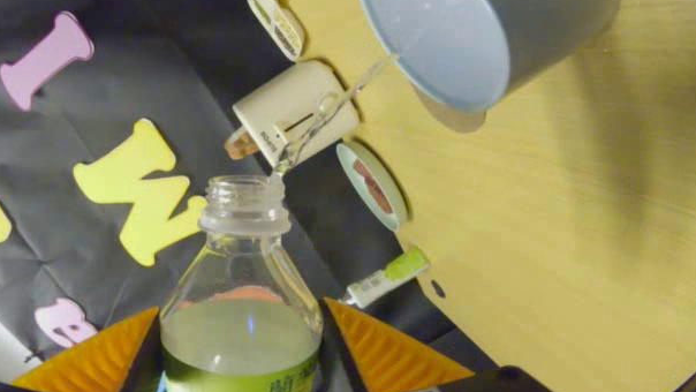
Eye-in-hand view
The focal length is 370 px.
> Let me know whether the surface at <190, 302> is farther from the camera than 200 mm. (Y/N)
N
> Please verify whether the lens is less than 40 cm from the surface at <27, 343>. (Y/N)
N
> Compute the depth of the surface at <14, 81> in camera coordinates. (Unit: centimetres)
I'd say 60.9 cm.
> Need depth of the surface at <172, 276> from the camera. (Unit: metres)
Roughly 0.882 m.
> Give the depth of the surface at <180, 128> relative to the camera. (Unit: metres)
0.756 m or so.
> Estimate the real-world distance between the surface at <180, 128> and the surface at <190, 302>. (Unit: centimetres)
I get 75.0 cm.
